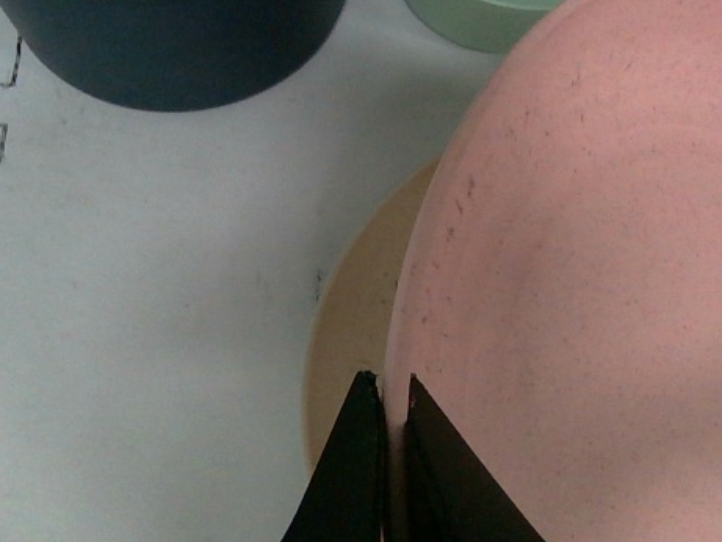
pixel column 702, row 180 vs pixel column 102, row 199 closest: Pixel column 702, row 180
distance camera to pixel column 703, row 187: 16.5 centimeters
depth to pixel column 83, row 325: 23.8 centimeters
